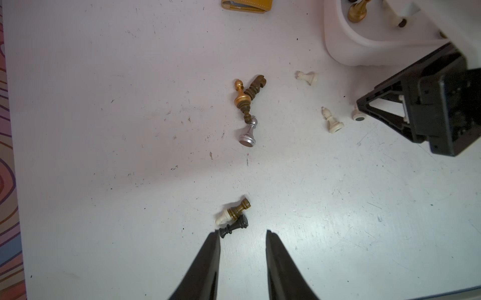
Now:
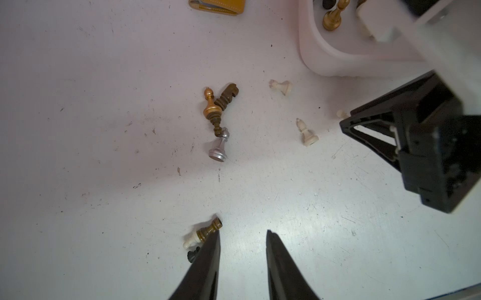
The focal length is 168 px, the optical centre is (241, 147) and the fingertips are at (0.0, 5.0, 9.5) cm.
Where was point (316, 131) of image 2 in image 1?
[341, 118]
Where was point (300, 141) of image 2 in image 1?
[325, 128]
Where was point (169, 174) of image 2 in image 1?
[202, 158]
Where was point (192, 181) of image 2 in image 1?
[222, 164]
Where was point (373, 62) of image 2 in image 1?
[400, 48]
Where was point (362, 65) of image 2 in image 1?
[388, 51]
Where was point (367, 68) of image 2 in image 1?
[393, 54]
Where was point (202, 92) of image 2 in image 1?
[232, 84]
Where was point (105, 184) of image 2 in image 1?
[147, 166]
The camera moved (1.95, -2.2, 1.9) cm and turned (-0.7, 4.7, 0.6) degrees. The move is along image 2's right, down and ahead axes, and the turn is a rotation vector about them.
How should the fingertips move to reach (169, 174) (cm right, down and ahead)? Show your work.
In image 1: (202, 158)
Lens distortion: small
Without the rotation = (202, 158) rotated by (0.7, -4.7, -0.6) degrees = (187, 157)
Shift in x = 187 − 169 = 18 px
Pixels from centre = 187 − 241 = -54 px
Depth = (focal length × move right − pixels from centre × move ahead) / shift = (168 × 1.95 − (-54) × 1.9) / 18 = (327.6 − (-102.6)) / 18 = 430.2 / 18 = 23.9 cm
Right of the camera ≈ -10.2 cm
Down from the camera ≈ 3.6 cm
Offset = (right, down, depth) − fingertips = (-10.2, 3.6, 23.9) − (0.0, 5.0, 9.5) = (-10.2, -1.4, 14.4) cm
Would the fingertips close on that exact spot? no
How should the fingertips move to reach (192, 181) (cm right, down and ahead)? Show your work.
In image 1: (222, 164)
Lens distortion: small, but non-square pixels can throw off triangulation
Estimated depth ≈ 23.1 cm
Right of the camera ≈ -6.8 cm
Down from the camera ≈ 4.4 cm
Offset = (right, down, depth) − fingertips = (-6.8, 4.4, 23.1) − (0.0, 5.0, 9.5) = (-6.8, -0.6, 13.6) cm
Would the fingertips close on that exact spot? no
